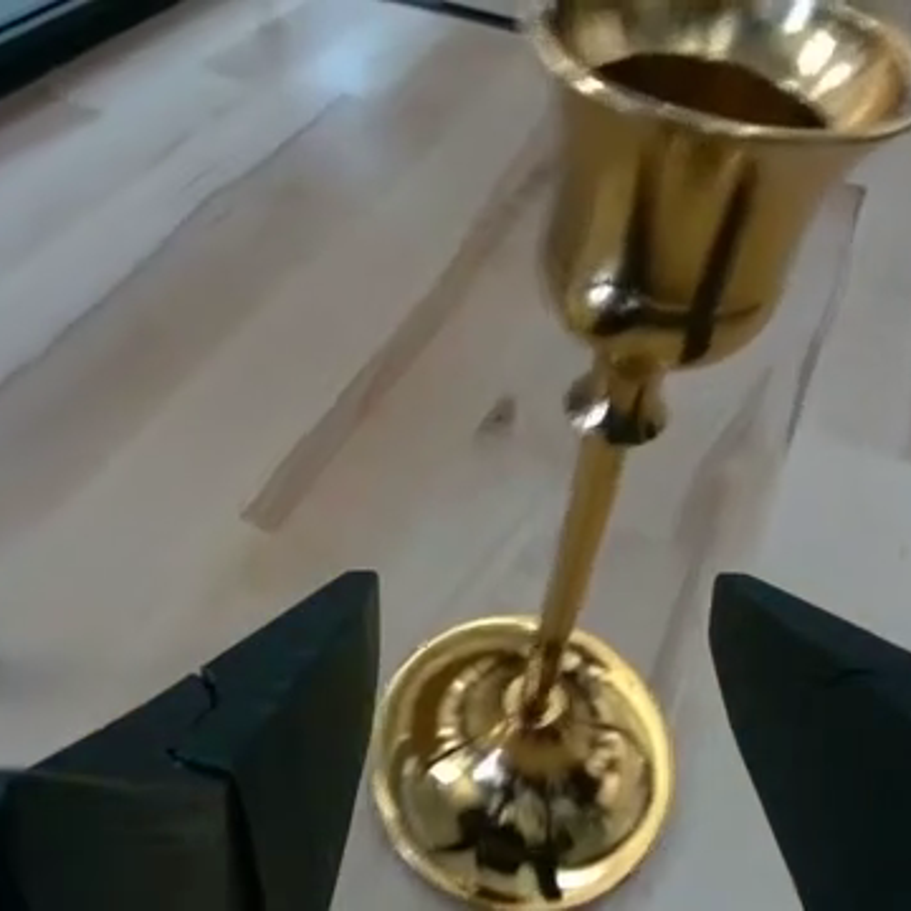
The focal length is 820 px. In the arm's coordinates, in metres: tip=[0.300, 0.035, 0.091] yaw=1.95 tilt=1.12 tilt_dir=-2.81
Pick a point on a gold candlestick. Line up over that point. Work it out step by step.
Gold candlestick: at (545, 762)
Where the gripper would land: (487, 829)
Offset right in the picture ≈ 0.012 m
Offset up in the picture ≈ 0.014 m
Picture right, in the arm's axes = (cos(yaw), sin(yaw)) = (cos(1.95), sin(1.95)) = (-0.370, 0.929)
Picture up, in the arm's axes = (-sin(yaw), cos(yaw)) = (-0.929, -0.370)
Move = offset right × picture right + offset up × picture up = 0.012 × (-0.370, 0.929) + 0.014 × (-0.929, -0.370) = (-0.017, 0.006) m
Goal = tip + move = (0.300, 0.035) + (-0.017, 0.006) = (0.283, 0.041) m
Length of the move = √((-0.017)² + 0.006²) = 0.018 m
Lined up to begin with (within 0.02 m)? 0.018 < 0.02, so yes
